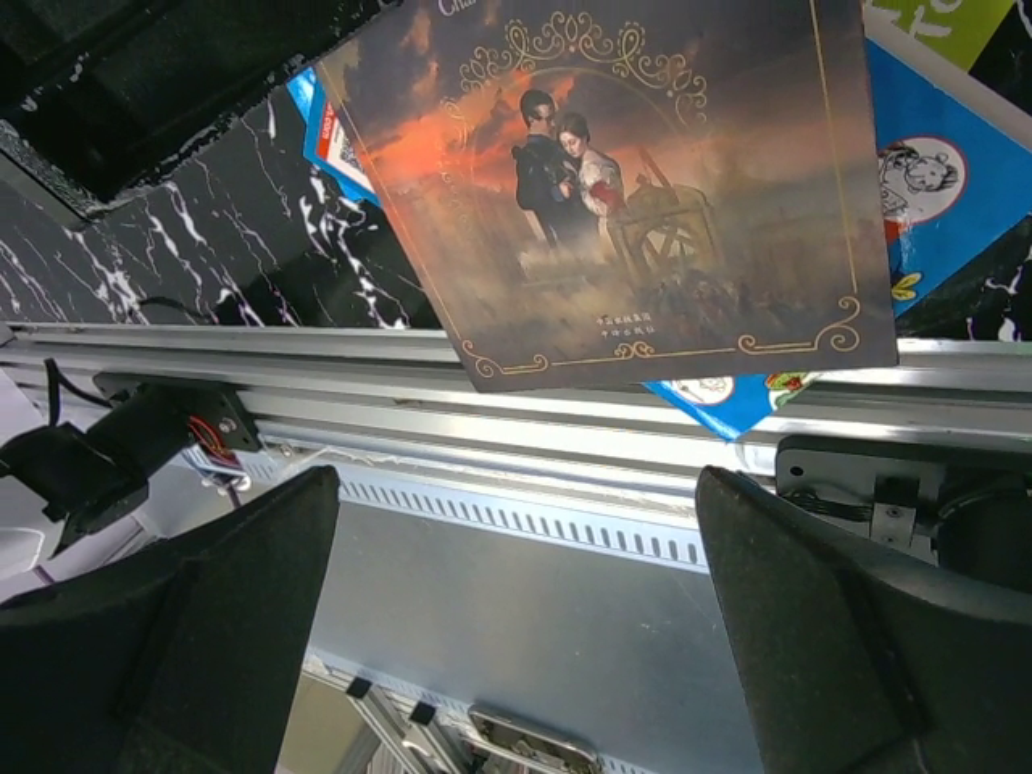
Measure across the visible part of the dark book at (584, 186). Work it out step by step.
Physical size ≈ 14.4 cm
Edge pixels: (383, 200), (875, 168)
Size in pixels = √((875 − 383)² + (200 − 168)²) = 493 px
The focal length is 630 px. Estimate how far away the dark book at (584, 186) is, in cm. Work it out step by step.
Distance from the camera = focal length × physical size / size in pixels = 630 × 14.4 / 493 = 18.4 cm
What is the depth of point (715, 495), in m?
0.133
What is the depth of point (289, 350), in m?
0.442
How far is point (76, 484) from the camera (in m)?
0.460
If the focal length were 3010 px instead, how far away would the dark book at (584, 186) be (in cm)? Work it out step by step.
Distance from the camera = focal length × physical size / size in pixels = 3010 × 14.4 / 493 = 87.9 cm
